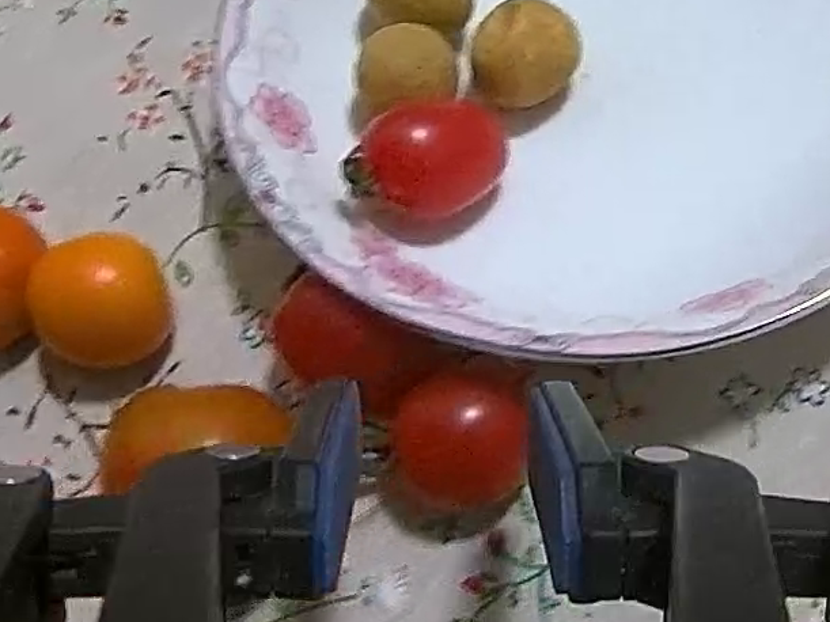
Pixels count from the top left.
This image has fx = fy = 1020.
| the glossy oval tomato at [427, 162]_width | 1.4 in |
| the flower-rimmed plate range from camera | 9.3 in |
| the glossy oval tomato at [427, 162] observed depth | 8.4 in |
